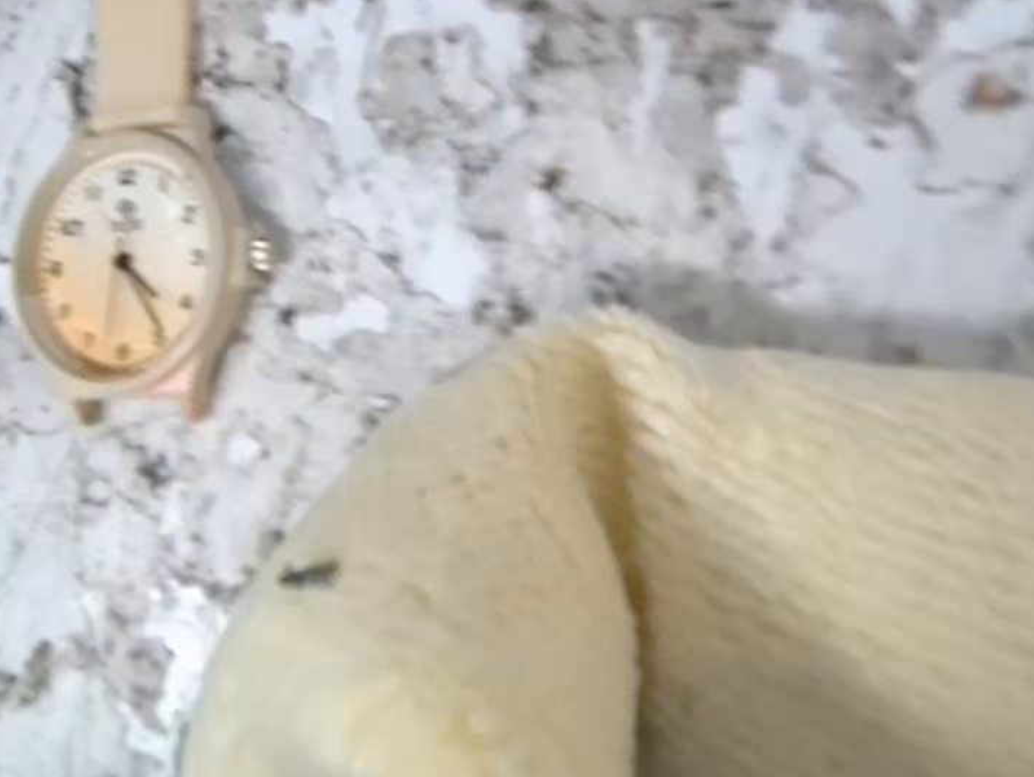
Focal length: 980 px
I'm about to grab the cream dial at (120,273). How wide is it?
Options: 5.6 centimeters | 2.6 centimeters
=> 2.6 centimeters
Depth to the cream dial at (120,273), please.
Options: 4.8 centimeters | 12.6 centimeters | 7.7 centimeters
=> 12.6 centimeters
